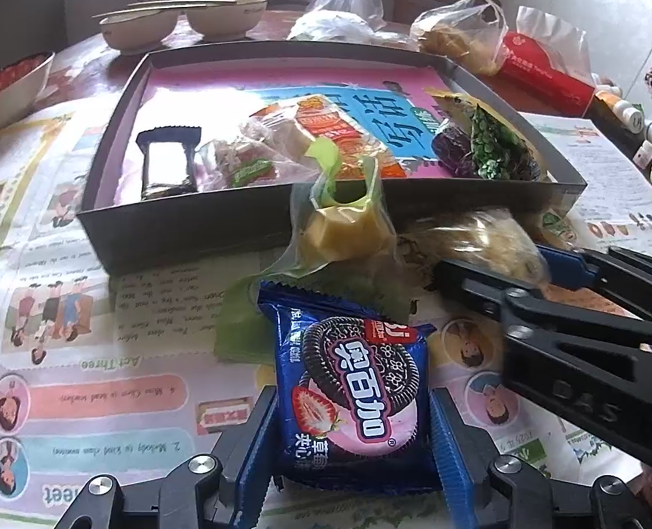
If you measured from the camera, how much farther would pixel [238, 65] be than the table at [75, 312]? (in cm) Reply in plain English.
From the camera, pixel [238, 65] is more distant than the table at [75, 312] by 15.7 centimeters.

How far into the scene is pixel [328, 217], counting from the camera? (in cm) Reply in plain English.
The camera is separated from pixel [328, 217] by 13.0 centimeters.

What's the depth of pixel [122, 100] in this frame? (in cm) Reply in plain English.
Along the camera's viewing axis, pixel [122, 100] is 19.7 centimeters out.

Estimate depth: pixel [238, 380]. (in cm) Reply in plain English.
The depth at pixel [238, 380] is 12.9 centimeters.

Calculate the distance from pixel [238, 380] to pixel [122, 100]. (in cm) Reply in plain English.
The straight-line distance between pixel [238, 380] and pixel [122, 100] is 20.1 centimeters.

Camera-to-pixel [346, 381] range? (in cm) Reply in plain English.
The depth of pixel [346, 381] is 10.7 centimeters.

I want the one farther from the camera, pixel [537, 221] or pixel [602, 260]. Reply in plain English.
In this photo, of pixel [537, 221] and pixel [602, 260], the more distant one is pixel [537, 221].

